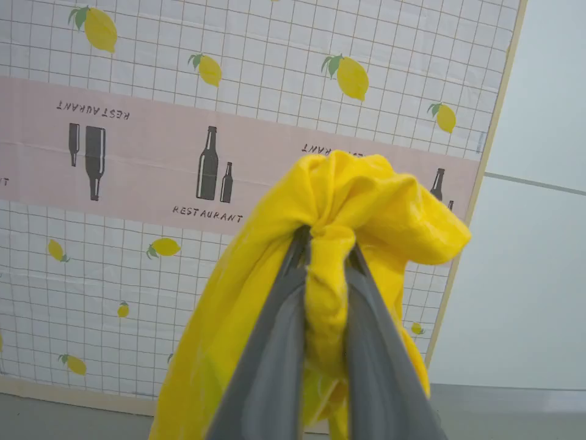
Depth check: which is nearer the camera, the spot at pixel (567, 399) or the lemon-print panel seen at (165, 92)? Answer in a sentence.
The spot at pixel (567, 399) and the lemon-print panel seen at (165, 92) differ in depth, and the closer of them is the lemon-print panel seen at (165, 92).
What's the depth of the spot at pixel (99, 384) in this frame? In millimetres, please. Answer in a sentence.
From the lens, the spot at pixel (99, 384) is about 903 millimetres away.
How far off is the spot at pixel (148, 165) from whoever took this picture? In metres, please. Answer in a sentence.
Along the camera's viewing axis, the spot at pixel (148, 165) is 0.740 metres out.
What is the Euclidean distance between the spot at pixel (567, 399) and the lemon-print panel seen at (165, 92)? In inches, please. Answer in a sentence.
Going straight from the spot at pixel (567, 399) to the lemon-print panel seen at (165, 92) covers 75.2 inches.
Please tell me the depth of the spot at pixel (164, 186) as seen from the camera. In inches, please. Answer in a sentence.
The camera is separated from the spot at pixel (164, 186) by 29.7 inches.
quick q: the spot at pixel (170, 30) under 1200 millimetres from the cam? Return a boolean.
true
